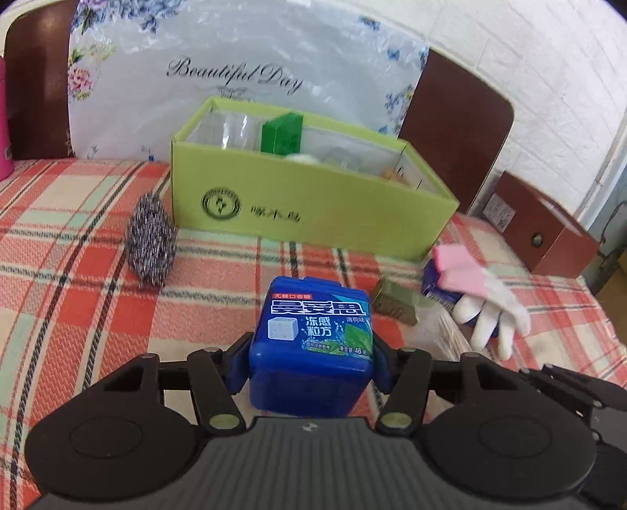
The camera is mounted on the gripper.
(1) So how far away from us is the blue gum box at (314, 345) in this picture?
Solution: 12.1 cm
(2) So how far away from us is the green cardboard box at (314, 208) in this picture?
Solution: 26.0 cm
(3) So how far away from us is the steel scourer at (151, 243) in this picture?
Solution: 19.5 cm
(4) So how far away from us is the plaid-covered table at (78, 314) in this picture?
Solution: 16.6 cm
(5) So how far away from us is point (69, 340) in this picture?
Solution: 15.0 cm
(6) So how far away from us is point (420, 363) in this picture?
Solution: 8.9 cm
